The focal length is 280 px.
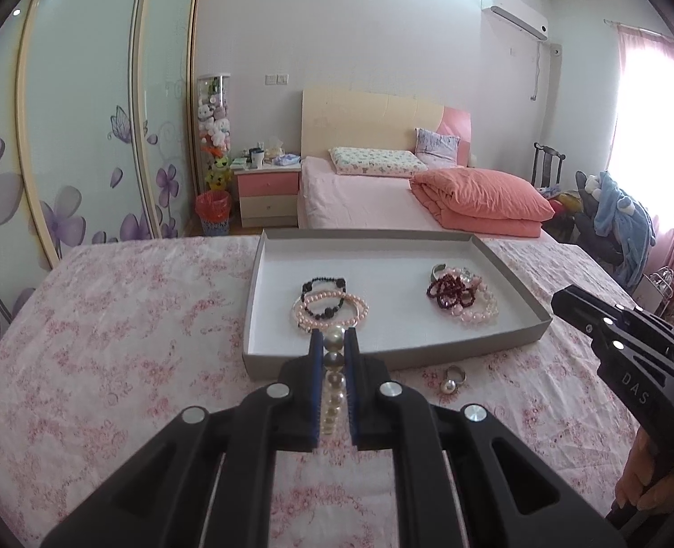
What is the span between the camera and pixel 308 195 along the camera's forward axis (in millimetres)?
1468

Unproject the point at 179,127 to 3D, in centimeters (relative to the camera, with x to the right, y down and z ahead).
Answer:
(-111.4, -103.7, 151.0)

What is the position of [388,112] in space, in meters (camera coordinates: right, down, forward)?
(0.418, -1.282, 1.898)

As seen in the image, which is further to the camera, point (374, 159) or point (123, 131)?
point (374, 159)

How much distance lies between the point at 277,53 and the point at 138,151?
1.285 meters

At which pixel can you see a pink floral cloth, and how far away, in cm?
[133,336], 22.9 cm

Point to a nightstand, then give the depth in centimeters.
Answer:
(270, 193), 185.9 centimeters

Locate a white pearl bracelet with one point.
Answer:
[333, 394]

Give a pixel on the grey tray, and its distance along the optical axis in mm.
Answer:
(532, 332), 242 mm

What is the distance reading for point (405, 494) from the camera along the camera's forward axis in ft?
0.143

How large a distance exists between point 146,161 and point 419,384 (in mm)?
1572

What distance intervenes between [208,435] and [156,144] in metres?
1.750

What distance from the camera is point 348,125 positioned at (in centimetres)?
191.5

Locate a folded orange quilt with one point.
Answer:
[482,197]

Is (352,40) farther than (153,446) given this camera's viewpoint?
Yes

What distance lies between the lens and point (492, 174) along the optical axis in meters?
1.229

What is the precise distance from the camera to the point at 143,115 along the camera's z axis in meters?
0.998

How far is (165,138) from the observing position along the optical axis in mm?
1338

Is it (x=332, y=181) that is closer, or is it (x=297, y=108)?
(x=332, y=181)

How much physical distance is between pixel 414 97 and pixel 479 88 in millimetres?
717

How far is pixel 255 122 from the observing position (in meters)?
1.849

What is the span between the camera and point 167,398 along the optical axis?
0.184m
